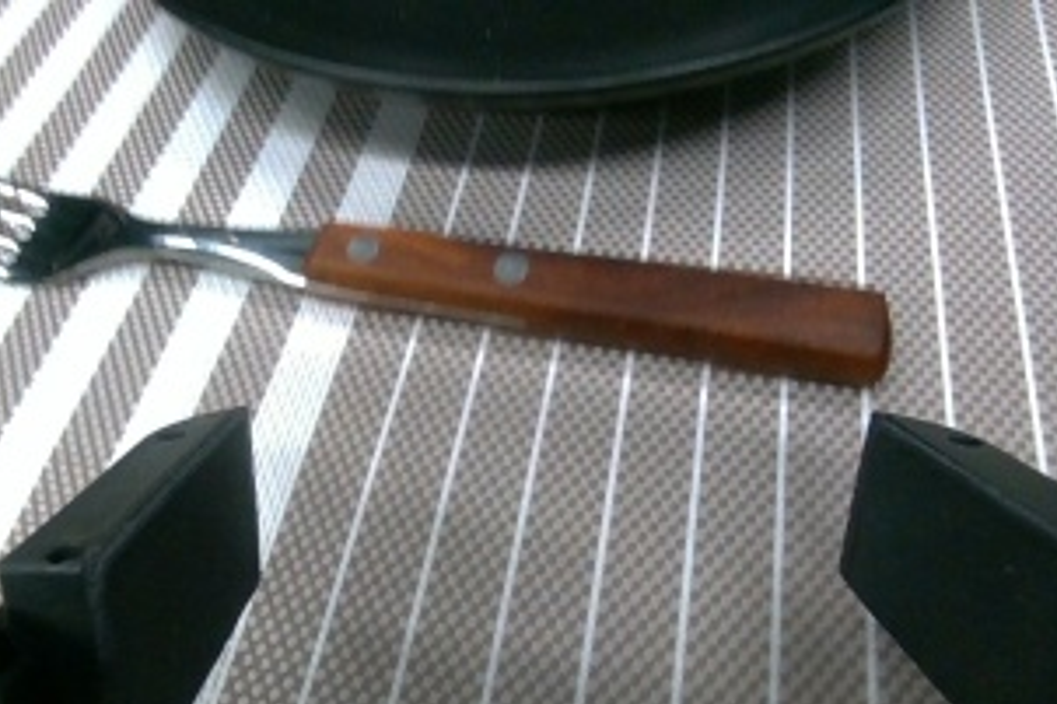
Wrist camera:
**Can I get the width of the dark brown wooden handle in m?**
0.014

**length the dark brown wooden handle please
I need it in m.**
0.098

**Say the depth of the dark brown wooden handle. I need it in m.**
0.122

